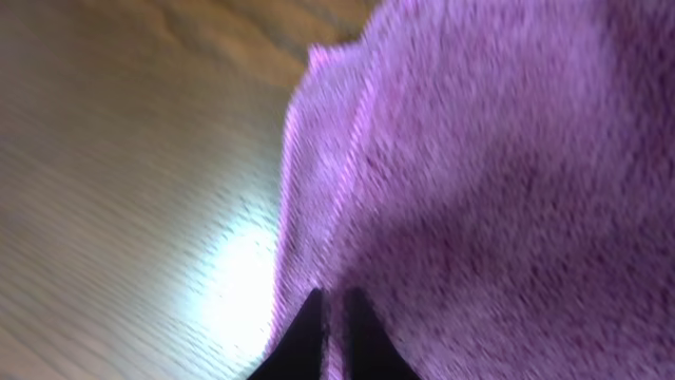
What's the along-axis gap between the gripper tips and the purple cloth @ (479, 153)?
=> ~1.1 in
With a tolerance of 1 in, is the gripper pointed at the purple cloth? Return a boolean.
=> false
